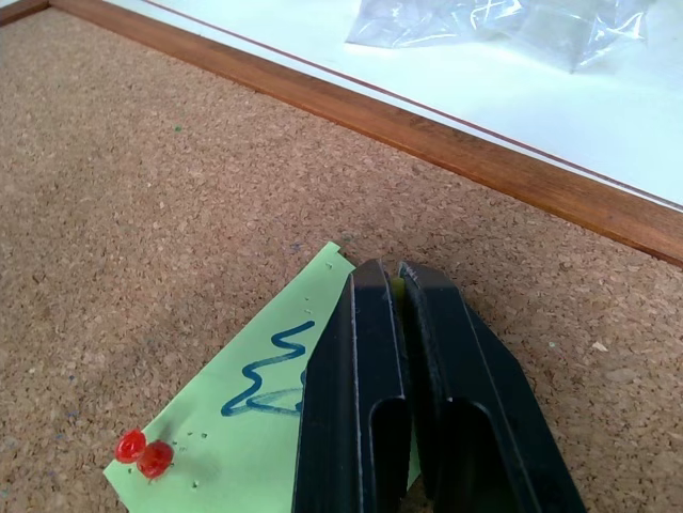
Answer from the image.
From this vantage point, how far off is the green note at pixel column 241, row 422? Tell me briefly. Looks like 9.6 cm.
From this vantage point, how far off is the spot at pixel column 168, row 321? Tell me briefly. Looks like 11.4 cm.
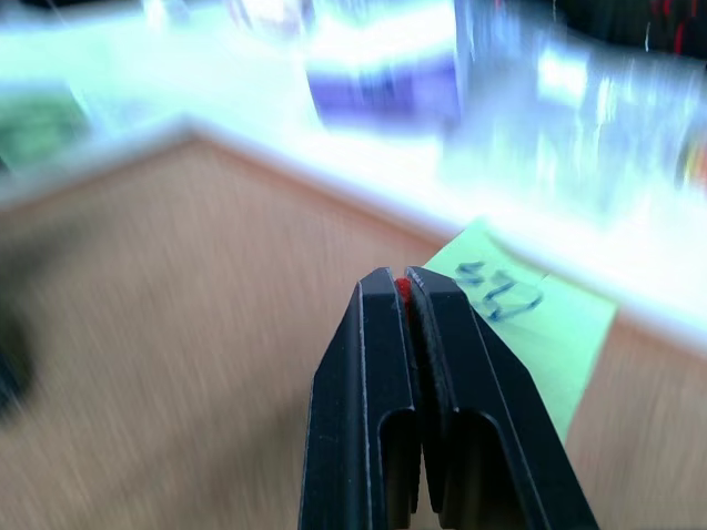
From this vantage point, how far off is the spot at pixel column 76, row 445? Tell me briefly. Looks like 15.4 cm.
From this vantage point, how far off is the spot at pixel column 241, row 464? Tell me briefly. Looks like 15.2 cm.
